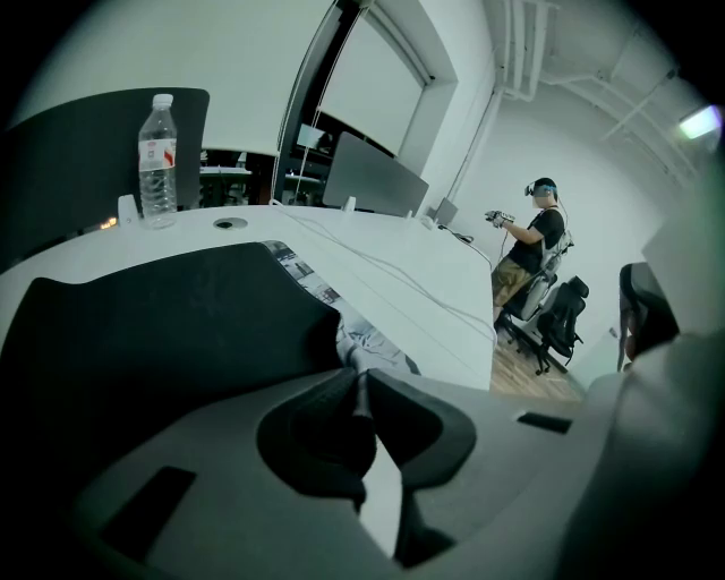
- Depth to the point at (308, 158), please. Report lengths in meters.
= 0.660
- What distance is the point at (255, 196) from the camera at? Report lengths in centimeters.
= 70.9
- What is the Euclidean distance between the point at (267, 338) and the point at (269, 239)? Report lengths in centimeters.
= 19.7
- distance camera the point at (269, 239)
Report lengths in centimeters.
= 27.3
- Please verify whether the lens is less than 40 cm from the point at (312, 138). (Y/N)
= N
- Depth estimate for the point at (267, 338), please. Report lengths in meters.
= 0.147
